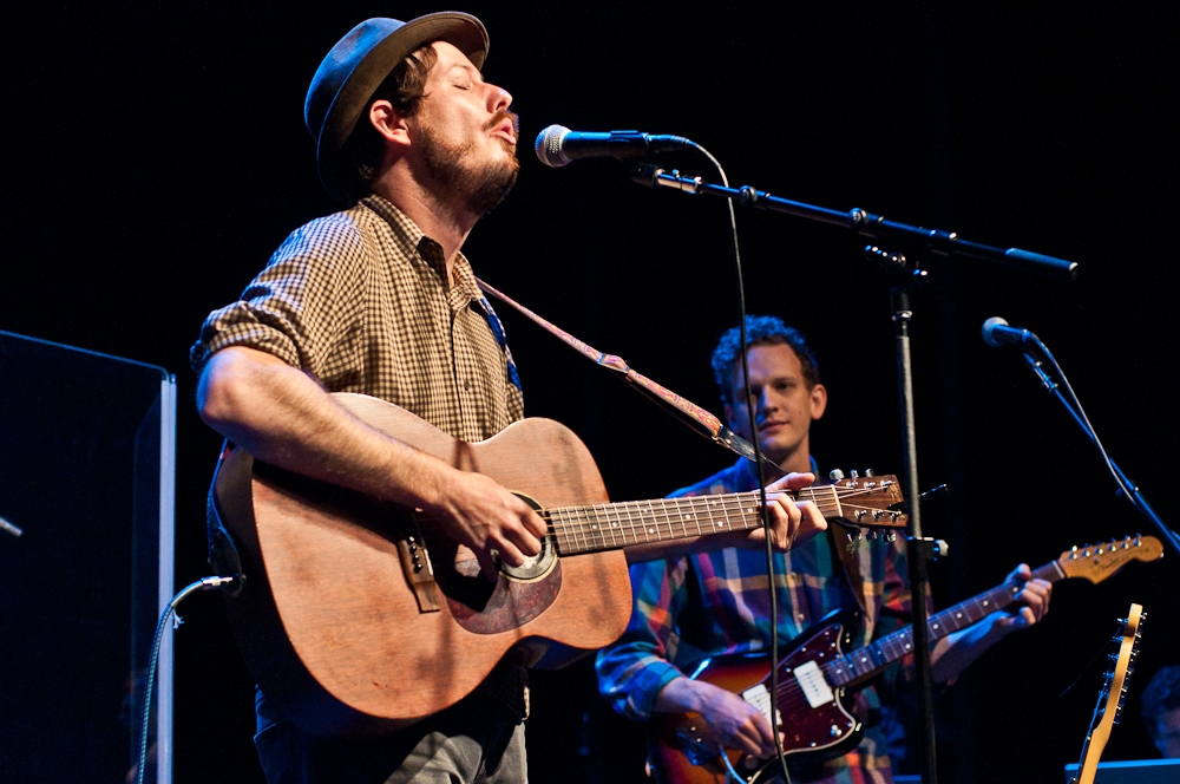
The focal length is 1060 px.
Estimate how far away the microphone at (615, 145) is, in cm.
241.2
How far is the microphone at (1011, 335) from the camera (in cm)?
326.6
